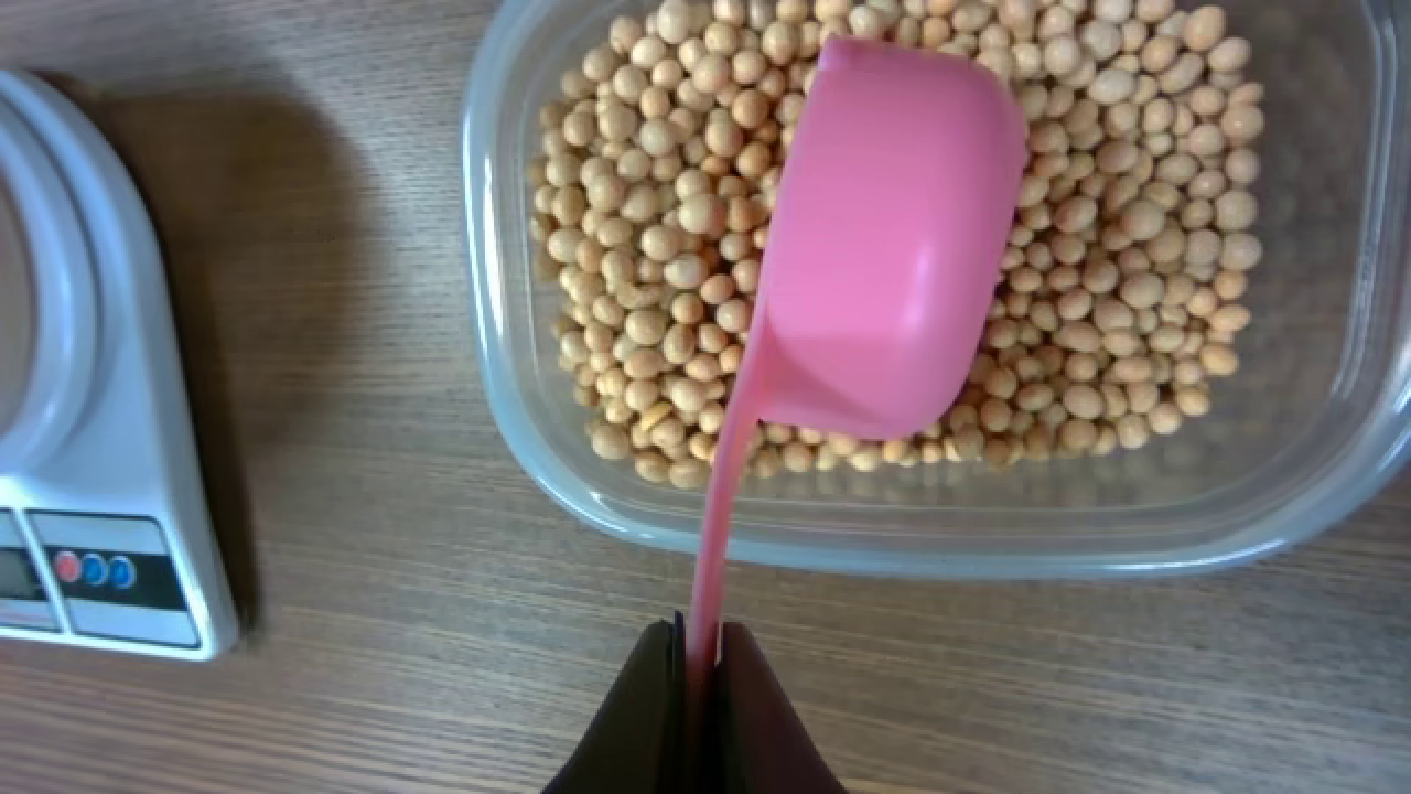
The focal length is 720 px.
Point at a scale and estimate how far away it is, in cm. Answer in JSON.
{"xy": [115, 585], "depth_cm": 26.5}
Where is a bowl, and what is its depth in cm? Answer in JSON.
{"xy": [1231, 488], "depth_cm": 11.8}
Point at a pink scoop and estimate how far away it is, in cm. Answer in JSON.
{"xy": [889, 230], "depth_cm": 10.5}
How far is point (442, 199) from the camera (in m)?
0.22
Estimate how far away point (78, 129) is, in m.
0.23
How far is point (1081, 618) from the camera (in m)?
0.19
